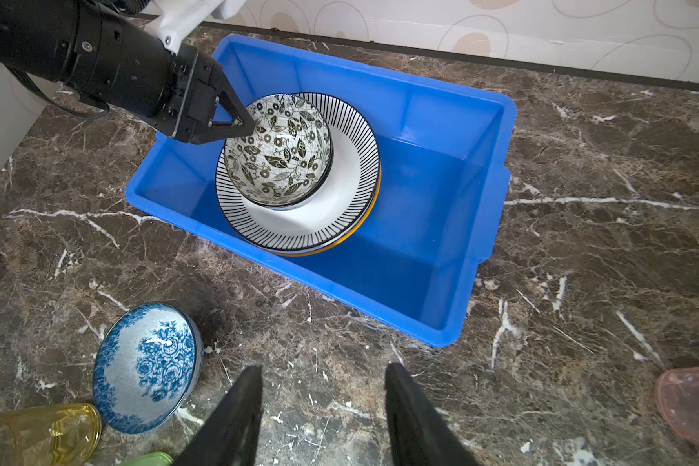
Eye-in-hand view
<question>Relative to the blue floral bowl @ (146, 366), is steering to the left a move away from or toward it?</question>
<answer>toward</answer>
<question>In which direction, right or left, would the blue floral bowl @ (146, 366) travel across the frame if it were brought toward the middle?</question>
<answer>right</answer>
